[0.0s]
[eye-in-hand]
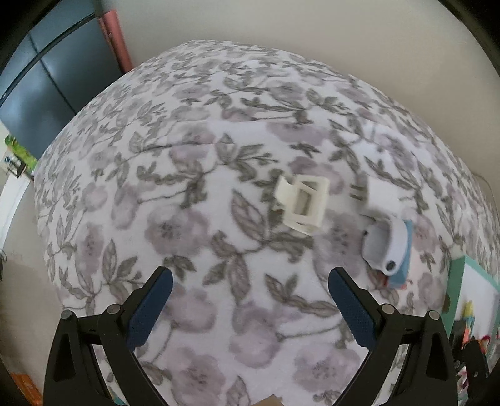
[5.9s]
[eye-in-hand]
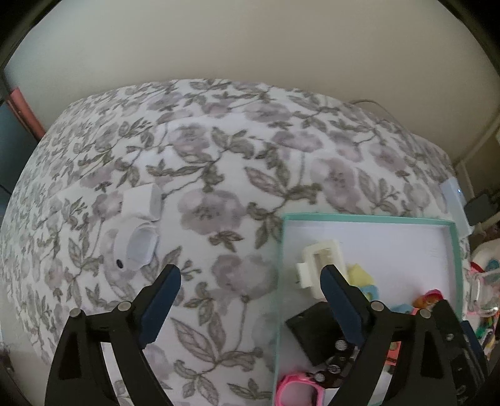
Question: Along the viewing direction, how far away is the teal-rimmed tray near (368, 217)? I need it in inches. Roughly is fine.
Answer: 7 inches

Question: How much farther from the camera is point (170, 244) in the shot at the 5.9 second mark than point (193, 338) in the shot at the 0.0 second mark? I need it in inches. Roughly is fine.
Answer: 2 inches

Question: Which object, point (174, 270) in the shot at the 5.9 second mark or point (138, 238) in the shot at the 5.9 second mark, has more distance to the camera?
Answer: Point (138, 238) in the shot at the 5.9 second mark

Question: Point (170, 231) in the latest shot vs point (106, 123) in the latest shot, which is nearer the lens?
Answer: Point (170, 231) in the latest shot

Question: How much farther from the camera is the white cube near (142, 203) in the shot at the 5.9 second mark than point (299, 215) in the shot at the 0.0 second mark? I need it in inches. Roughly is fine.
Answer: 1 inch

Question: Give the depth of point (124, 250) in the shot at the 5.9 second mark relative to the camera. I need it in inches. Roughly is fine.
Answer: 6 inches

